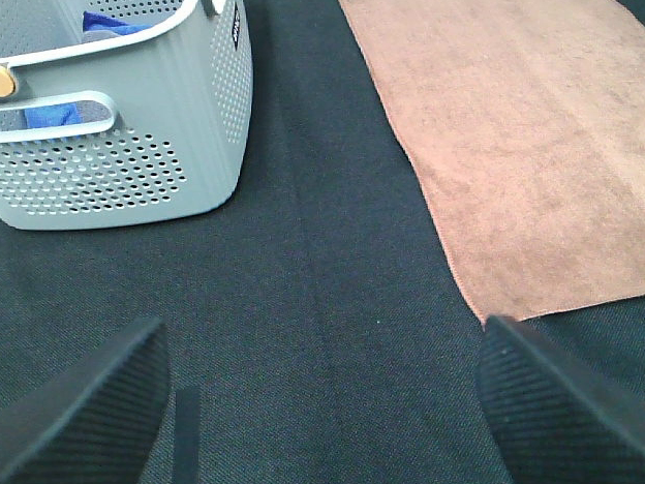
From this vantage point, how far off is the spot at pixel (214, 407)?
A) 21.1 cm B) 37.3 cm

B)

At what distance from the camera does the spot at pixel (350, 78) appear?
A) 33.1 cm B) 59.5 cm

B)

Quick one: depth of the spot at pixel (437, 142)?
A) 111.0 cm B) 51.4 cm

B)

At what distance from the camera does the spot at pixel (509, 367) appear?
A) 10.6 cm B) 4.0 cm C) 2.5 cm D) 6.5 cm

A)

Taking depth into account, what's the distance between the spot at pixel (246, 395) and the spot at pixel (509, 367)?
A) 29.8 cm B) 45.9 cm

A)

